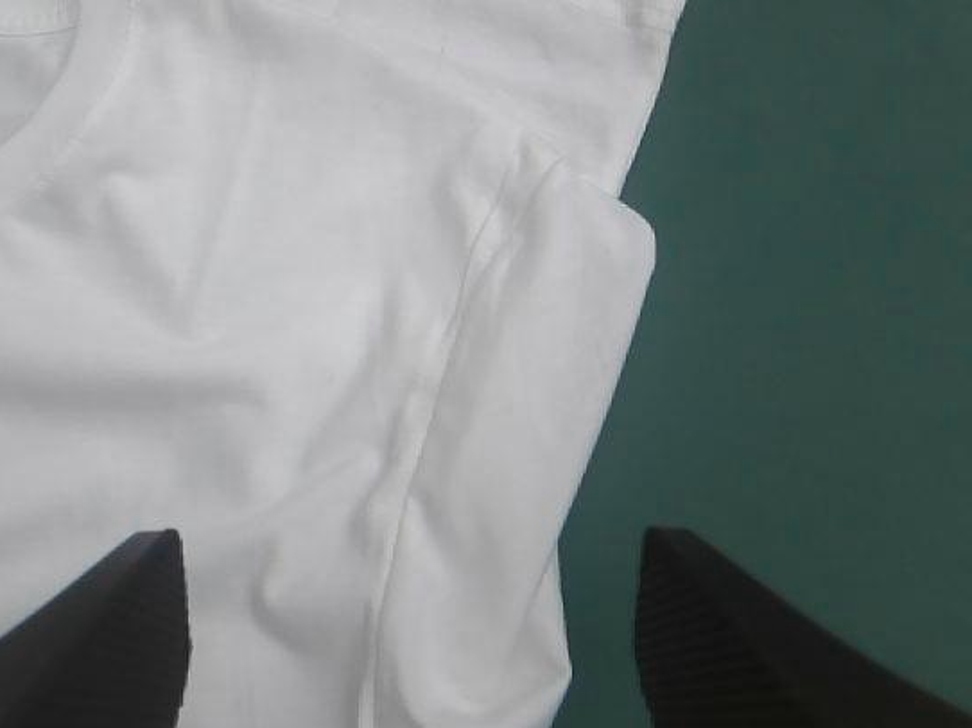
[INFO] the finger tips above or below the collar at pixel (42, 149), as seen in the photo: below
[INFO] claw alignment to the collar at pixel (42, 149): left: 132 millimeters, up: 29 millimeters
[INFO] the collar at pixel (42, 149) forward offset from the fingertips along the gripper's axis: 231 millimeters
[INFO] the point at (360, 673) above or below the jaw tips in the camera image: below
